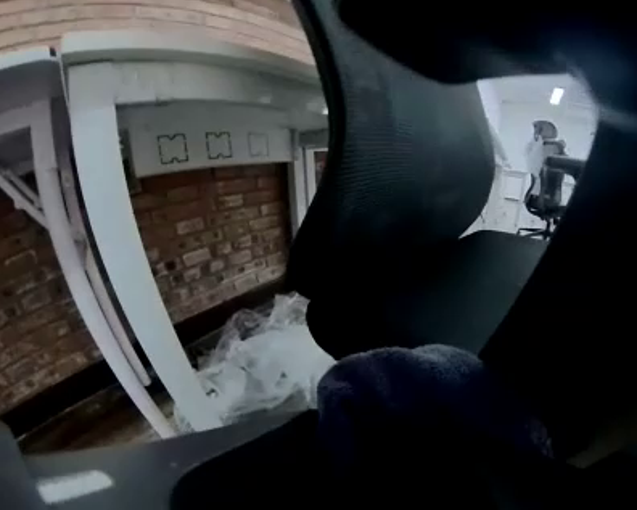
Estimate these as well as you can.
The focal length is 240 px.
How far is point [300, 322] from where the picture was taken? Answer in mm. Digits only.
775
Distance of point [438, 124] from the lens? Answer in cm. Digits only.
28
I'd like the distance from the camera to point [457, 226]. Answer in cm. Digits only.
40
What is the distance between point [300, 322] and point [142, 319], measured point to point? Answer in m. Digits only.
0.55
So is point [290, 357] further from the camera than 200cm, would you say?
No
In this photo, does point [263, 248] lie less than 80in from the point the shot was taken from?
Yes
